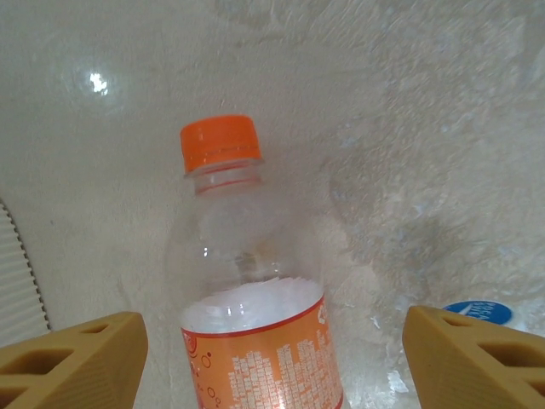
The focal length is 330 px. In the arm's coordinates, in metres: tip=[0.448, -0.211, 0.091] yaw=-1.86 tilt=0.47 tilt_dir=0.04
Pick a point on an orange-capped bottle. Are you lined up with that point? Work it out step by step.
Orange-capped bottle: pixel (277, 296)
Spot straight below the gripper: (277, 309)
Error right in the image ~ 0.000 m
Error up in the image ~ 0.004 m
Image right, in the arm's axes = (cos(yaw), sin(yaw)) = (cos(-1.86), sin(-1.86)) = (-0.285, -0.958)
Image up, in the arm's axes = (-sin(yaw), cos(yaw)) = (0.958, -0.285)
Move = error right * image right + error up * image up = 0.000 * (-0.285, -0.958) + 0.004 * (0.958, -0.285) = (0.004, -0.001) m
Goal = tip + move = (0.448, -0.211) + (0.004, -0.001) = (0.452, -0.212) m
Length of the move = sqrt(0.004**2 + (-0.001)**2) = 0.004 m
Lined up (within 0.02 m)? 0.004 < 0.02, so yes
